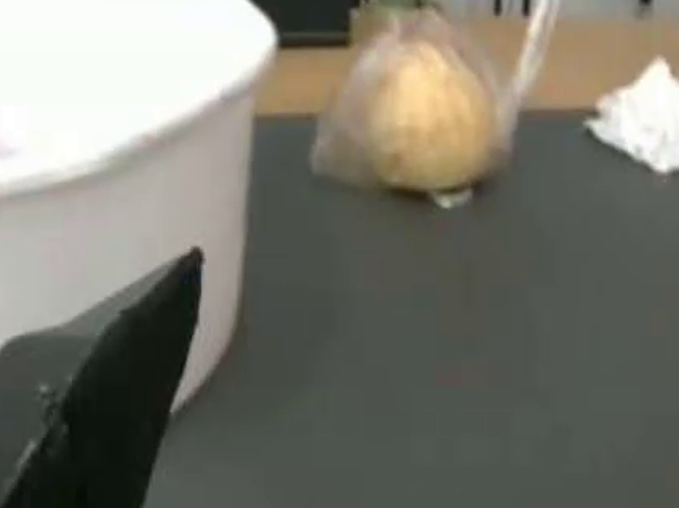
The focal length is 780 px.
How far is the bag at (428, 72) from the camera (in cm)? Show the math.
Actual span ≈ 9.5 cm
Edge pixels: (363, 48), (520, 108)
Span in pixels = √((520 - 363)² + (108 - 48)²) = 168 px
Depth = focal length × actual span / span in pixels = 780 × 9.5 / 168 = 44.1 cm
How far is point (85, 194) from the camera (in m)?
0.210
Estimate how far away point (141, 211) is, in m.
0.227
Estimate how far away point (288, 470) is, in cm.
26.5
